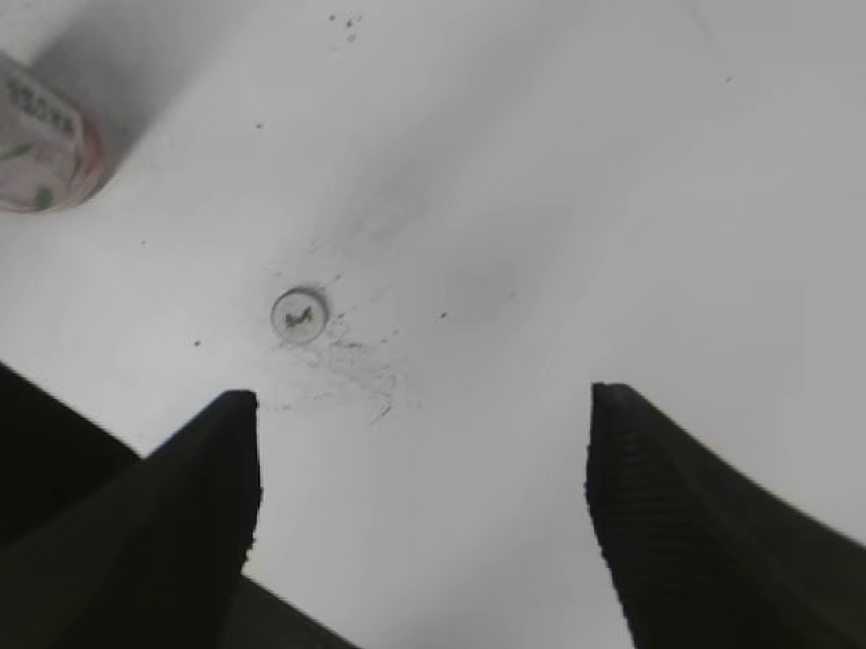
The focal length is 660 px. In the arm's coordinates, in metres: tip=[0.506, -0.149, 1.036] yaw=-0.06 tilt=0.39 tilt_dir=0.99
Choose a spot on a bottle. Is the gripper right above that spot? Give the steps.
Bottle: pixel (52, 161)
Where the gripper would land: (331, 303)
Offset right in the image ≈ -0.119 m
Offset up in the image ≈ 0.069 m
Image right, in the arm's axes = (cos(yaw), sin(yaw)) = (cos(-0.06), sin(-0.06)) = (0.998, -0.060)
Image up, in the arm's axes = (-sin(yaw), cos(yaw)) = (0.060, 0.998)
Move = offset right · image right + offset up · image up = -0.119 · (0.998, -0.060) + 0.069 · (0.060, 0.998) = (-0.115, 0.076) m
Goal = tip + move = (0.506, -0.149) + (-0.115, 0.076) = (0.391, -0.073) m
Length of the move = √((-0.115)² + 0.076²) = 0.138 m
Lined up (within 0.02 m)? 0.138 ≥ 0.02, so no
